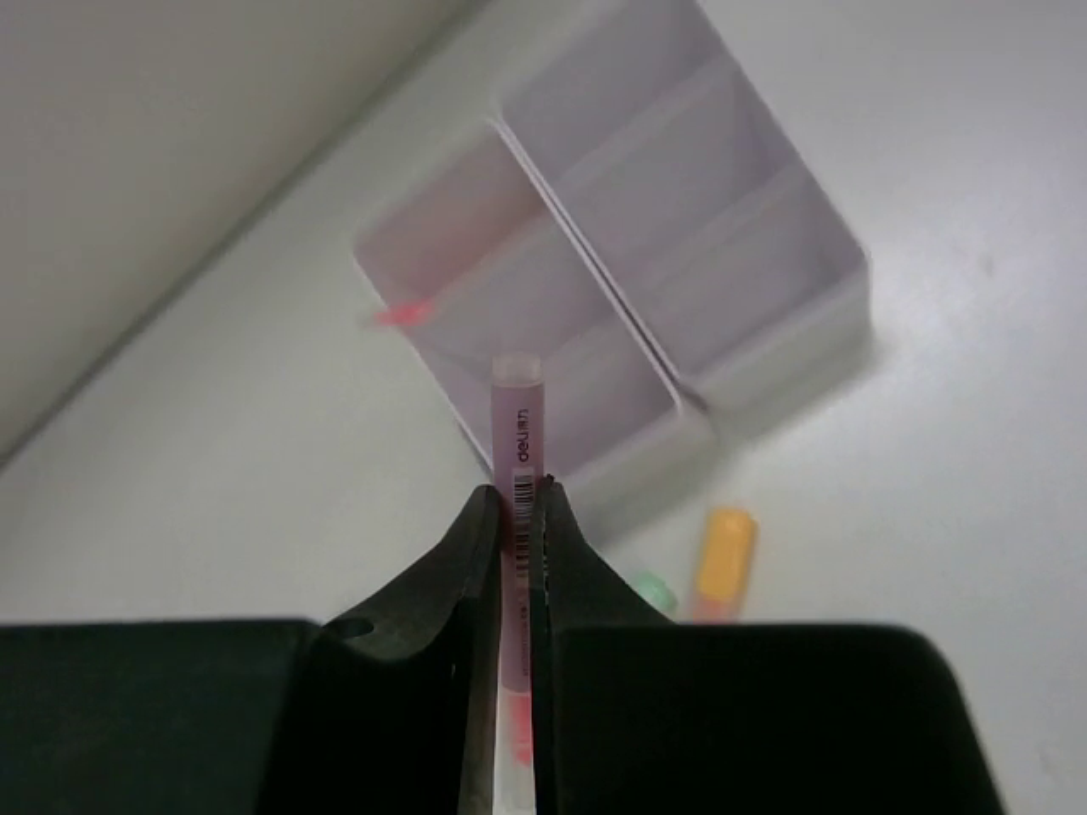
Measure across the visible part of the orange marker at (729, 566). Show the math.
True size ≈ 2.2 cm
Edge pixels: (702, 562), (747, 570)
Size in pixels = sqrt((747 - 702)^2 + (570 - 562)^2) = 46 px
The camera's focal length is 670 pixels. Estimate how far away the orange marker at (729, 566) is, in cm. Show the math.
Depth = focal length * true size / size in pixels = 670 * 2.2 / 46 = 32.0 cm
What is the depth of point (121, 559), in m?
0.57
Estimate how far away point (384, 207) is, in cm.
52.2
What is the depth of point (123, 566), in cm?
56.7
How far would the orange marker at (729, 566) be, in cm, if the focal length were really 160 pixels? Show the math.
Depth = focal length * true size / size in pixels = 160 * 2.2 / 46 = 7.7 cm
